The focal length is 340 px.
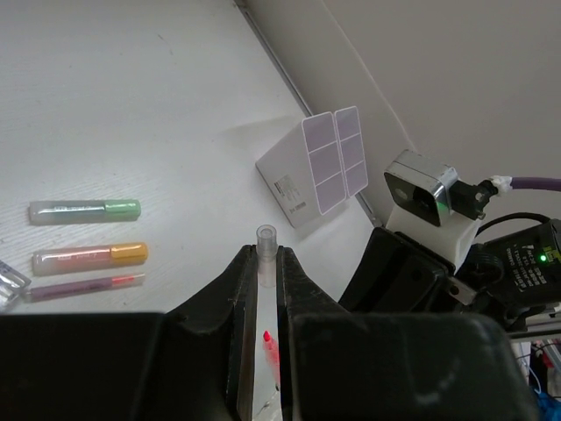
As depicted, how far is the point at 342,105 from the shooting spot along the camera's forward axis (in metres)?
0.81

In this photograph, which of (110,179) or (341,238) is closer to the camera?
(110,179)

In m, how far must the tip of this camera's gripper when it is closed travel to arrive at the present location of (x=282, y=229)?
0.45

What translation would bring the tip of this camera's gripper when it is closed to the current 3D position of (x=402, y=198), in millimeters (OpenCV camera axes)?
(88, -28, 84)

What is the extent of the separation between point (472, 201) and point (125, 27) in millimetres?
584

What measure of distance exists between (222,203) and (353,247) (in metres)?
0.31

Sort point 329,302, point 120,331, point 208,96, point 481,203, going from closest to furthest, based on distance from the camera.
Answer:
point 120,331 → point 329,302 → point 481,203 → point 208,96

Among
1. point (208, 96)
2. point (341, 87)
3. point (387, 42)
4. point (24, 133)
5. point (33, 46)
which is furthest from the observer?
point (341, 87)

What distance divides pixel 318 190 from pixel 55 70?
0.42 m

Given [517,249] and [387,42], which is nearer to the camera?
[517,249]

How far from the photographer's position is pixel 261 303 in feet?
1.70

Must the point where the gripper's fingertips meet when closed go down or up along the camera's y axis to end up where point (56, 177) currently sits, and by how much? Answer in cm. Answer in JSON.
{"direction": "up", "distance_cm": 6.1}

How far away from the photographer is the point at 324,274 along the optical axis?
626 millimetres

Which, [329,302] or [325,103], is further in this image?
[325,103]

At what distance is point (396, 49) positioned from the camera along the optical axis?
0.69 metres

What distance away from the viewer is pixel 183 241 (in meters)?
0.47

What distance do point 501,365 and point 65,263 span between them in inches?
16.51

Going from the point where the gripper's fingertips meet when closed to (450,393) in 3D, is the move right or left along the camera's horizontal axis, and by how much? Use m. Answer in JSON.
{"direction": "right", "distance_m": 0.020}

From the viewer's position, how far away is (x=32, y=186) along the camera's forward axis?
1.242 ft

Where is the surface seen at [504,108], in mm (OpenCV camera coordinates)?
(408, -197, 625)

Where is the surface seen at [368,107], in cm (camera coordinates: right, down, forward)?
(19.3, -24.4, 77.1)

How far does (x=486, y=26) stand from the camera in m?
0.59

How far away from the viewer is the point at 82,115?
0.45m

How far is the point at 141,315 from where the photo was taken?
0.113 feet

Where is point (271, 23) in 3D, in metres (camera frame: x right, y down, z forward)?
(-0.029, -0.465, 0.825)

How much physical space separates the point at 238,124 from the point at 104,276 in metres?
0.36

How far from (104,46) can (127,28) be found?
0.07 meters
